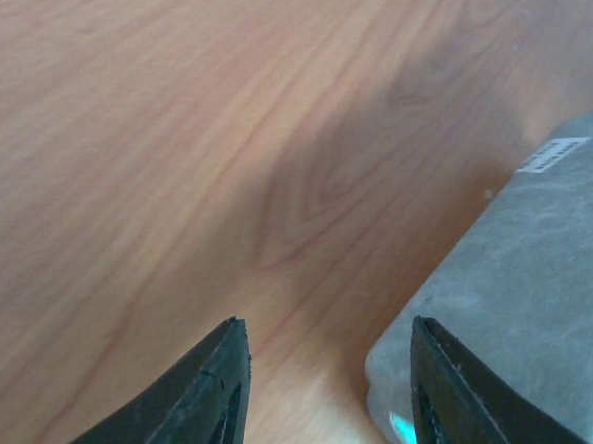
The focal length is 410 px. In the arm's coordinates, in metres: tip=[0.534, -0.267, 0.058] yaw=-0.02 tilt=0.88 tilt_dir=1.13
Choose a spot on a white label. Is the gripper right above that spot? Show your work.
White label: pixel (558, 147)
Where the gripper would land: (272, 344)
Offset right in the picture ~ 0.104 m
Offset up in the picture ~ 0.073 m
Picture right, in the arm's axes = (cos(yaw), sin(yaw)) = (cos(-0.02), sin(-0.02)) = (1.000, -0.020)
Picture up, in the arm's axes = (-sin(yaw), cos(yaw)) = (0.020, 1.000)
Move = offset right * picture right + offset up * picture up = 0.104 * (1.000, -0.020) + 0.073 * (0.020, 1.000) = (0.105, 0.071) m
New position = tip + move = (0.534, -0.267) + (0.105, 0.071) = (0.639, -0.196) m
Length of the move = sqrt(0.105**2 + 0.071**2) = 0.127 m
Lined up (within 0.02 m)? 0.127 >= 0.02, so no
